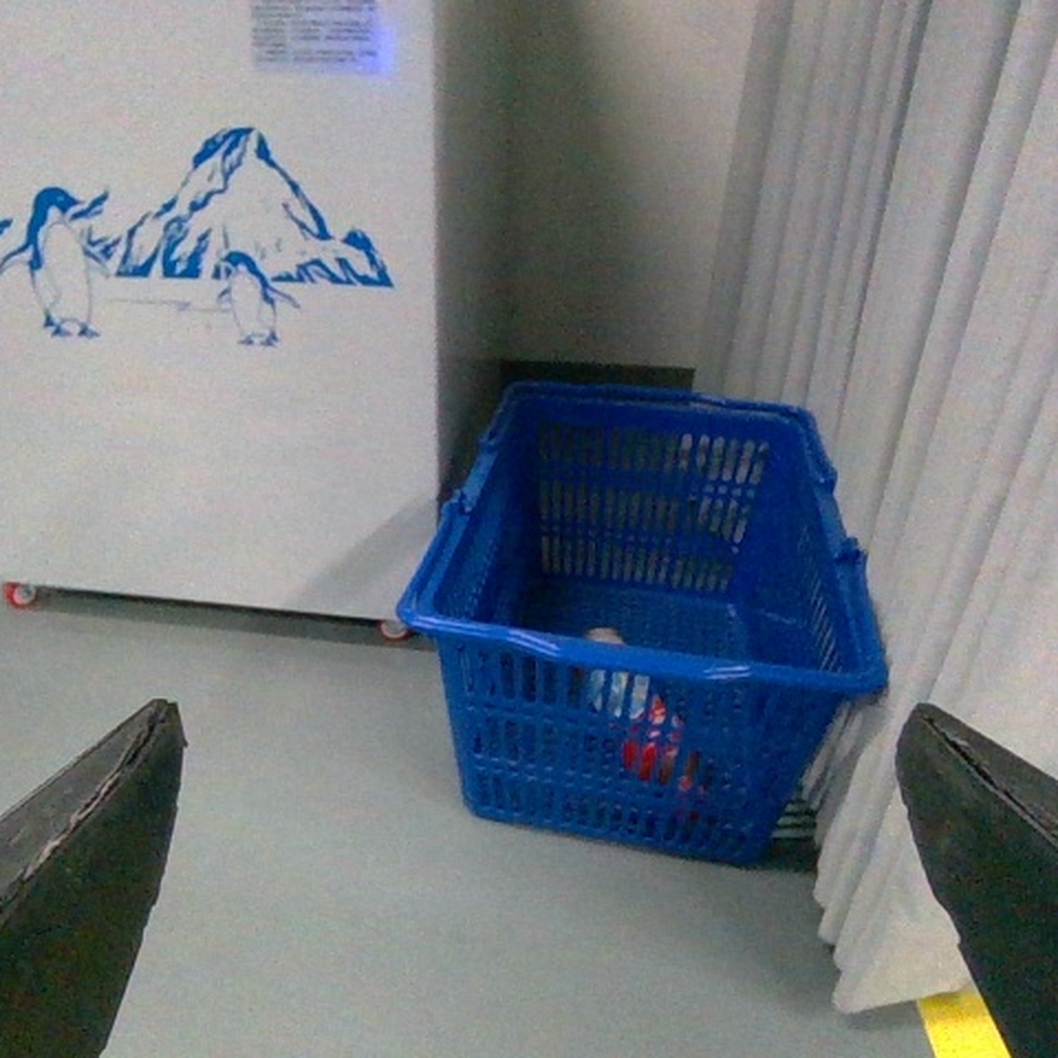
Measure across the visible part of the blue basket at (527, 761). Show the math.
True size ≈ 34.1 cm
Opposite edges: (408, 584), (885, 654)
Size in the image = √((885 - 408)² + (654 - 584)²) = 482 px
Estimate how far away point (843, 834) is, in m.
0.643
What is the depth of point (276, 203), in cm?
71.8
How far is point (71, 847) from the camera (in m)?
0.077
